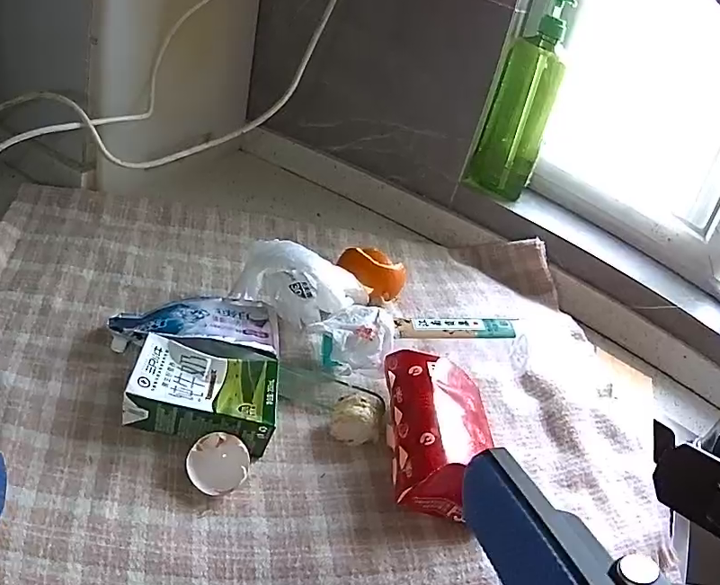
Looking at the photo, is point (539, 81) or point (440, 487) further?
point (539, 81)

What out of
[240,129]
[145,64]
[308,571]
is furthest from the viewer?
[240,129]

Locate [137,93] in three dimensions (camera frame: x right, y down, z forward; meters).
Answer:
(-0.257, -0.243, 0.599)

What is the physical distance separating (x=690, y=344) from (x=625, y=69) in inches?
15.40

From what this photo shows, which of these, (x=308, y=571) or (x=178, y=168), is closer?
(x=308, y=571)

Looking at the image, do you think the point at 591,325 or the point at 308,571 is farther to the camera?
the point at 591,325

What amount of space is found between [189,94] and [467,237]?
42.6cm

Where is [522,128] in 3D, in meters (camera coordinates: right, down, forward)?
(0.228, -0.216, 0.708)

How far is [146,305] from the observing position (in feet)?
1.808

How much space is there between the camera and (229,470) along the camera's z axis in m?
0.426

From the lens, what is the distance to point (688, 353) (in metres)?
0.690

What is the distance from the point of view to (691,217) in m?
0.752

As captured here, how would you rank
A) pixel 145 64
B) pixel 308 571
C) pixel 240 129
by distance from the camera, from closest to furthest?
pixel 308 571 → pixel 145 64 → pixel 240 129

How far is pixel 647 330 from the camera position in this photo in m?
0.704

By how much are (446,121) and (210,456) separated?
51.2 centimetres

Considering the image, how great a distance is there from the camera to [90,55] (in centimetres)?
50.7

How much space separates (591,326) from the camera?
2.431 feet

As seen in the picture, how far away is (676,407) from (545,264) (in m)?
0.279

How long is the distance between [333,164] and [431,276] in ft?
0.723

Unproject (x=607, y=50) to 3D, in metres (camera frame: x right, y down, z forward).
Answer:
(0.376, -0.337, 0.693)

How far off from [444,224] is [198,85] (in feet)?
1.269

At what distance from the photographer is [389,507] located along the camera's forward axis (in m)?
0.448

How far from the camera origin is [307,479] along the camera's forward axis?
45.4 cm
